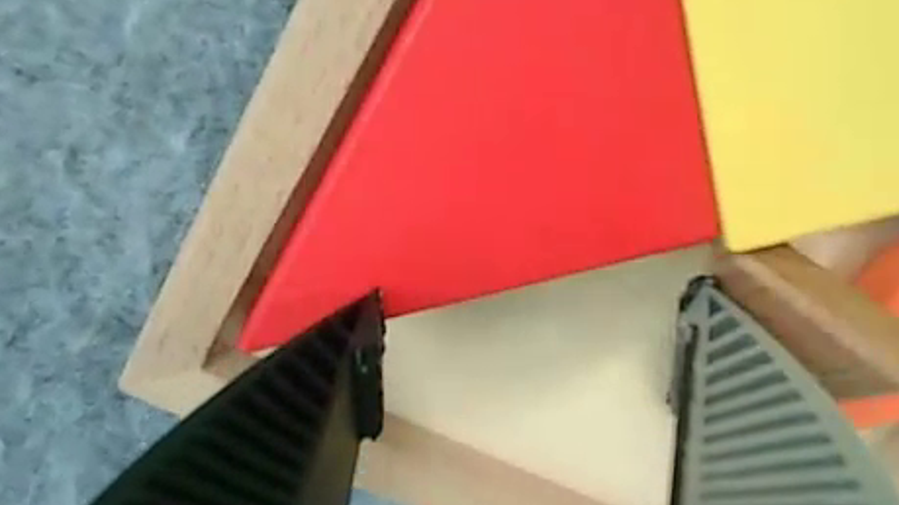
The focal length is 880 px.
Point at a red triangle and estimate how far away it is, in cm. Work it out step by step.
Location: (520, 147)
Opposite edges: (408, 19), (707, 178)
Apparent size = sqrt((707 - 408)^2 + (178 - 19)^2) = 339 px
Actual size: about 4.1 cm
Distance from the camera = focal length * actual size / apparent size = 880 * 4.1 / 339 = 10.6 cm
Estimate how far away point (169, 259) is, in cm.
12.4
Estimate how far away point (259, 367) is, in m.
0.107
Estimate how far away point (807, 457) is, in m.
0.088
